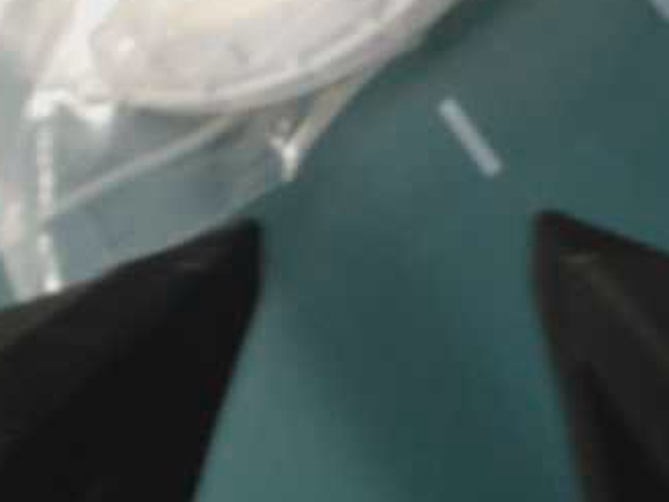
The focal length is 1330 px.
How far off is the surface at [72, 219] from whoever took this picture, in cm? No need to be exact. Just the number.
29
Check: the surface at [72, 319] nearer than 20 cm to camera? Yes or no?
yes
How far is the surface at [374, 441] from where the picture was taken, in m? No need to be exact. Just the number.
0.25
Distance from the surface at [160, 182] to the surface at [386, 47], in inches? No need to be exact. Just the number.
2
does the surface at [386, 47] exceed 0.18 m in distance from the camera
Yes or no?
yes
